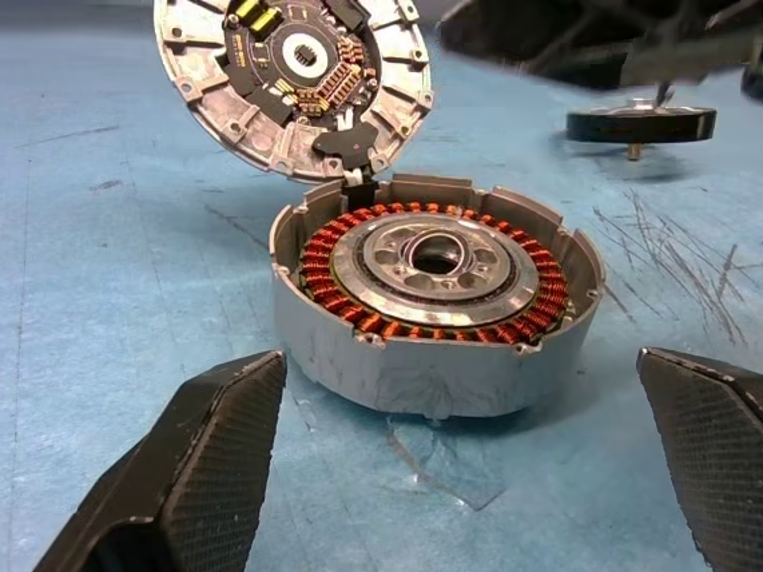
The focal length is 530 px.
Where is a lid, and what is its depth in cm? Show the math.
Position in the image: (310, 87)
Endpoints: (179, 92), (430, 92)
Span in the image = 430 - 179 = 251 px
Actual span: about 8.8 cm
Depth = focal length * actual span / span in the image = 530 * 8.8 / 251 = 18.6 cm
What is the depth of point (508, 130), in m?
0.35
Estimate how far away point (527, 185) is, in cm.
28.1
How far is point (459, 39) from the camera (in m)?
0.13
